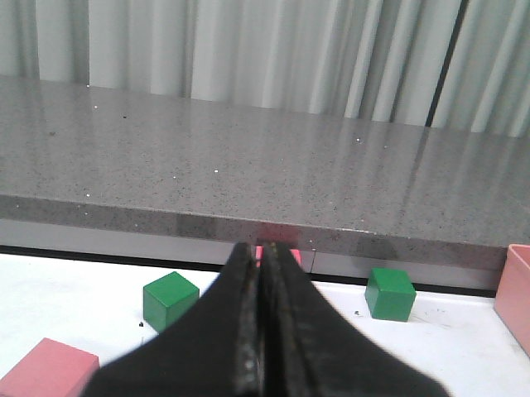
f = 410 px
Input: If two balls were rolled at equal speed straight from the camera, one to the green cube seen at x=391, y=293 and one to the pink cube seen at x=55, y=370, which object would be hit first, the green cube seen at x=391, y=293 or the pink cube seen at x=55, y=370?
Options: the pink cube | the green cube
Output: the pink cube
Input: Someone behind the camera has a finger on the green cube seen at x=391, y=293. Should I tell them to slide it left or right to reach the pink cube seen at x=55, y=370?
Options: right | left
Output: left
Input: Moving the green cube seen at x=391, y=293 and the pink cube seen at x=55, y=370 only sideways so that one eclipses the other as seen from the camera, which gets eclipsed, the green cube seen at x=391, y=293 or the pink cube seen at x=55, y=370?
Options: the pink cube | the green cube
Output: the green cube
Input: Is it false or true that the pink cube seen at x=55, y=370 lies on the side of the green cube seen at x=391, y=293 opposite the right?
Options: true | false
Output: true
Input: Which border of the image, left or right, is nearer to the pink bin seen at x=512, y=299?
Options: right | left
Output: right
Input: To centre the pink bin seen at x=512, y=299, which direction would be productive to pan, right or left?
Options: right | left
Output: right
